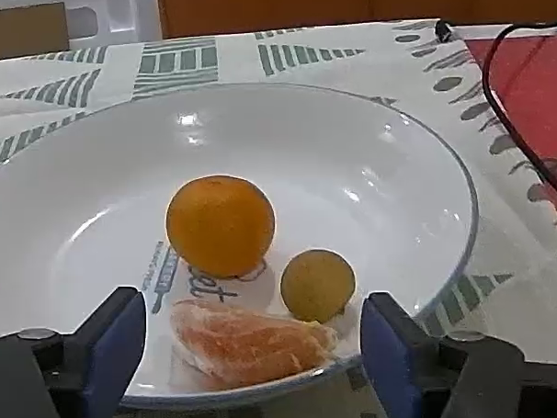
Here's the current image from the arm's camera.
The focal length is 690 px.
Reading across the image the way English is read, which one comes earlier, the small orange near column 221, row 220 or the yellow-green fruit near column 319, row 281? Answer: the small orange
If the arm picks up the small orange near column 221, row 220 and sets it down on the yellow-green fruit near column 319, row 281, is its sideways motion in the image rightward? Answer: yes
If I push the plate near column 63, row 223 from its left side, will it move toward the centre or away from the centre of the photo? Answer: toward the centre
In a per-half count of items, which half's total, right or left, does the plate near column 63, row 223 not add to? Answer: right
